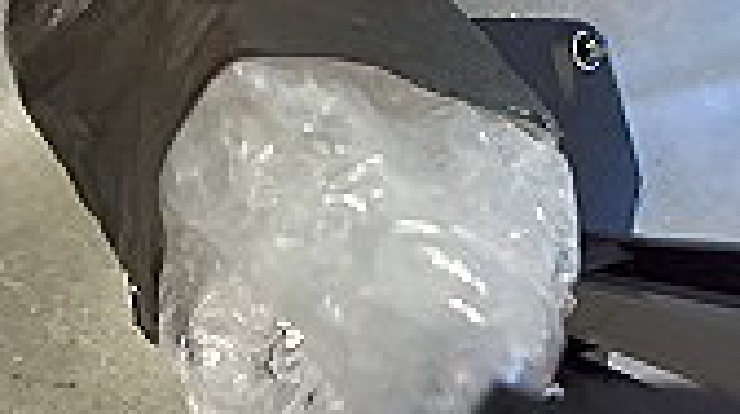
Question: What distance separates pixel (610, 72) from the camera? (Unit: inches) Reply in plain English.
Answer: The camera is separated from pixel (610, 72) by 21.6 inches.

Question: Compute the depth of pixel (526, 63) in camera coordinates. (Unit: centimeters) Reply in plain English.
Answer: The camera sees pixel (526, 63) at a depth of 47.7 centimeters.

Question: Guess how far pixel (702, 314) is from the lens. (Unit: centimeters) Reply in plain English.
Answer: The z-distance from the camera to pixel (702, 314) is 13.0 centimeters.

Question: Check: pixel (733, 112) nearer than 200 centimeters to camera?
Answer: Yes

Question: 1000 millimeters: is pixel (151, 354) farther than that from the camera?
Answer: No

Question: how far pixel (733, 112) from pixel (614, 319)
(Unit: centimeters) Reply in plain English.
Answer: The actual distance between pixel (733, 112) and pixel (614, 319) is close to 144.9 centimeters.

